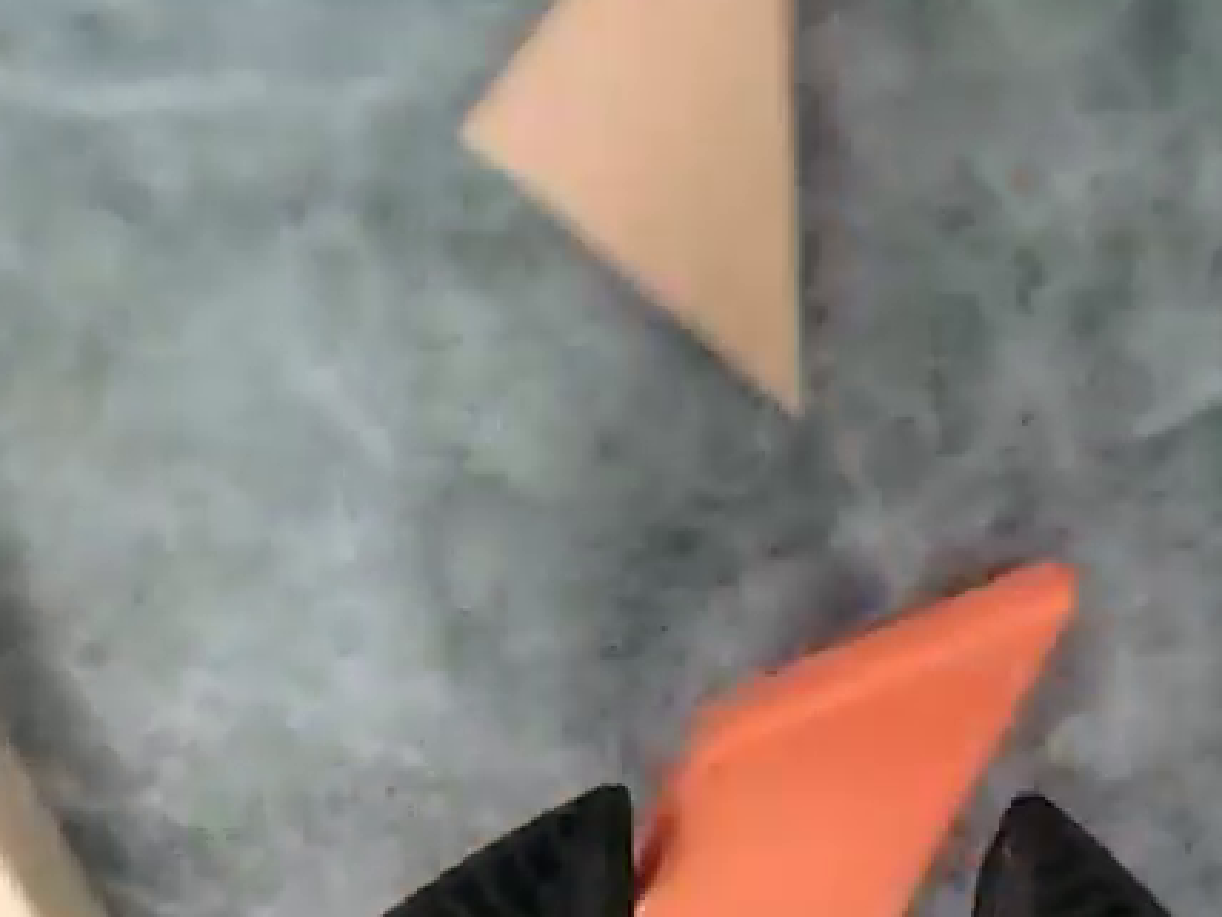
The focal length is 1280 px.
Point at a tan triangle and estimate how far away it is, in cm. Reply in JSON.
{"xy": [660, 127], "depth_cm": 9.8}
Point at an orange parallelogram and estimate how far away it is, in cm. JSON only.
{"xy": [820, 801], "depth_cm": 11.5}
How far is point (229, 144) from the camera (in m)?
0.11
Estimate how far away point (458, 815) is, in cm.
13.0
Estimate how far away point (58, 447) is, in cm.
11.6
